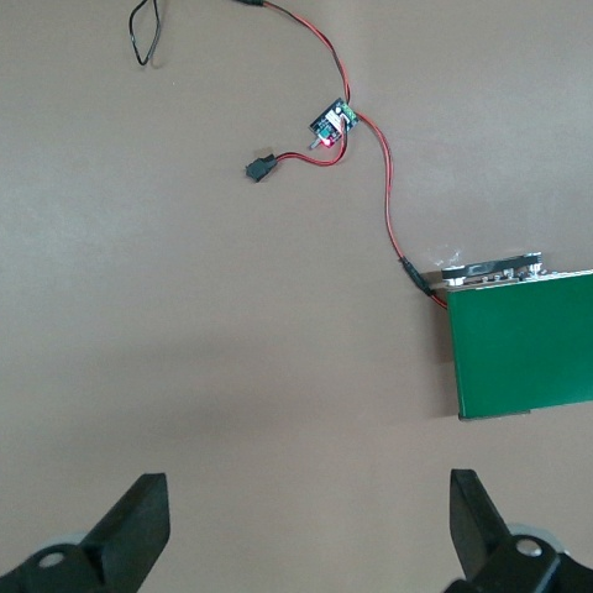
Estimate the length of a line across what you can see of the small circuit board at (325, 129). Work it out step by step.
Physical size ≈ 5.9 cm
Edge pixels: (312, 142), (350, 108)
Size in pixels = √((350 − 312)² + (142 − 108)²) = 51 px
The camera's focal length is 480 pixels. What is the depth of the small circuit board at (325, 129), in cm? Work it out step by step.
Distance = focal length × physical size ÷ size in pixels = 480 × 5.9 ÷ 51 = 55.5 cm
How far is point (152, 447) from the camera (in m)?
0.632
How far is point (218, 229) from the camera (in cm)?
59.3
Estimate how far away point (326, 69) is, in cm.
56.6
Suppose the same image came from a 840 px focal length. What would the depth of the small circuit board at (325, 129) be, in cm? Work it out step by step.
Distance = focal length × physical size ÷ size in pixels = 840 × 5.9 ÷ 51 = 97.2 cm
